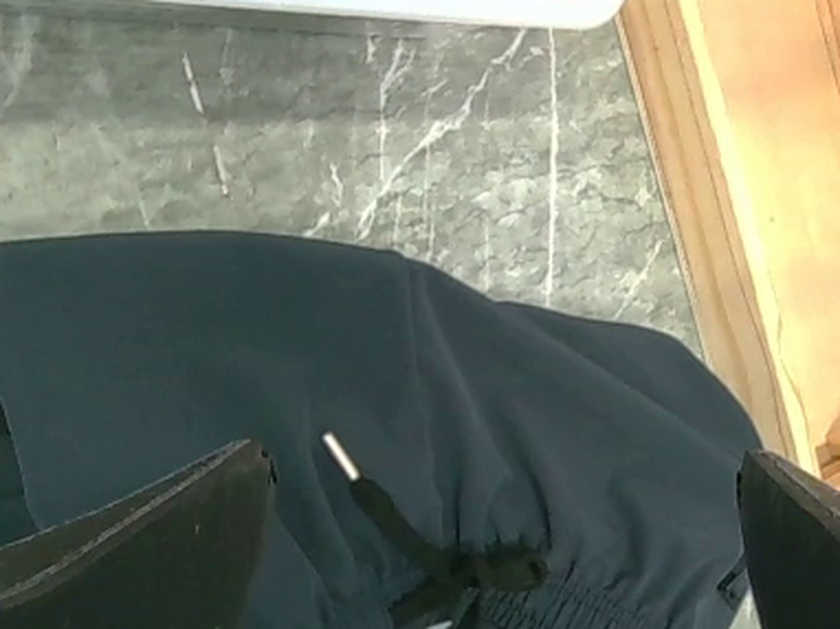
**Estimate the straight-line distance from the gripper tips to the black drawstring at pixel (x=513, y=568).**
Approx. 223 mm

